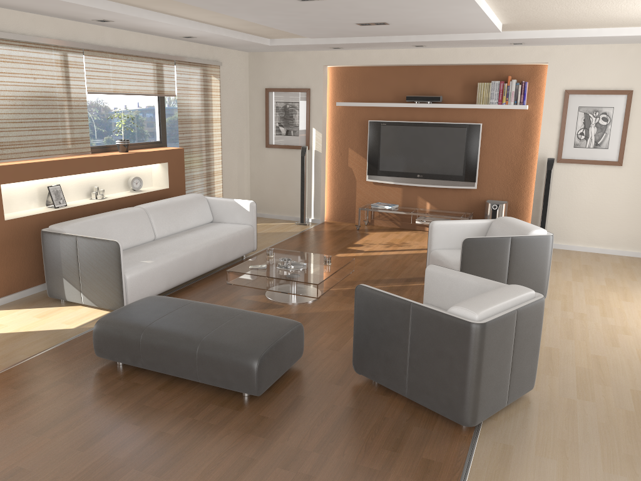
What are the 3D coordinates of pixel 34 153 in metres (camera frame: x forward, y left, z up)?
(5.14, 2.65, 0.81)

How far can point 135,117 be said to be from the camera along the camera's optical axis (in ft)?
21.9

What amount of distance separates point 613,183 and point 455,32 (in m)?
2.83

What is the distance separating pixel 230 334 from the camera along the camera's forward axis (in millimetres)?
3497

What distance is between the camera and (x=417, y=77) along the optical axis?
7.71 meters

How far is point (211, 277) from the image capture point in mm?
5753

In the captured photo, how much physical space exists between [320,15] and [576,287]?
12.0 feet

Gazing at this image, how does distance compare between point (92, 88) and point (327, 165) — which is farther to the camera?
point (327, 165)

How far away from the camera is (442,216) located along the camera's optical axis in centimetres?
754

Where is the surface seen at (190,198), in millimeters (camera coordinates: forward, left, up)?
(6404, 1498, 480)

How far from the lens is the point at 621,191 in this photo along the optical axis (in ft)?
22.3

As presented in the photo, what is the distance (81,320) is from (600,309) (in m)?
4.54

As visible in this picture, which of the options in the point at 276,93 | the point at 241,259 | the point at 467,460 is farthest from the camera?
the point at 276,93

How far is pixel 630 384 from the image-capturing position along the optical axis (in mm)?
3672

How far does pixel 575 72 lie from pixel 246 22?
13.0 feet

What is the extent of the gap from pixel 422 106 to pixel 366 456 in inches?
223

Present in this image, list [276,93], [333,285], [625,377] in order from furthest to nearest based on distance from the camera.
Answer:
[276,93]
[333,285]
[625,377]

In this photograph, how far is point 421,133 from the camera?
25.4ft

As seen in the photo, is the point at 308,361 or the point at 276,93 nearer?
the point at 308,361

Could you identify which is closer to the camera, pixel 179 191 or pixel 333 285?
pixel 333 285

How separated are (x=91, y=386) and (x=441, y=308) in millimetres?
2390

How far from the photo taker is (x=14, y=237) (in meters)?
4.95

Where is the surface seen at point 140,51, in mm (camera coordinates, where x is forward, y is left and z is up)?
(6223, 2017, 2116)
